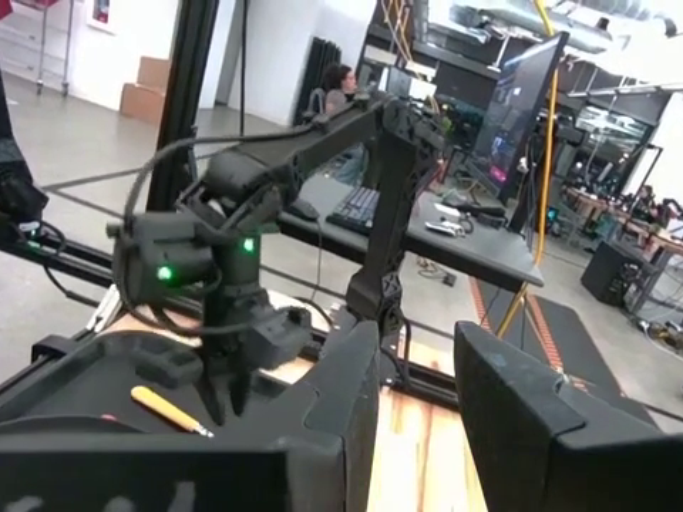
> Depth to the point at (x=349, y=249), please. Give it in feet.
about 3.8 ft
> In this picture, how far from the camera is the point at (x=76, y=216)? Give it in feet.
about 9.5 ft
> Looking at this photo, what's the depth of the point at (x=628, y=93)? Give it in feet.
about 15.6 ft
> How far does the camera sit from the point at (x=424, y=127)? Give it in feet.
about 1.8 ft
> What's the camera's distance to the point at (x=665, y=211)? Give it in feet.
about 14.9 ft
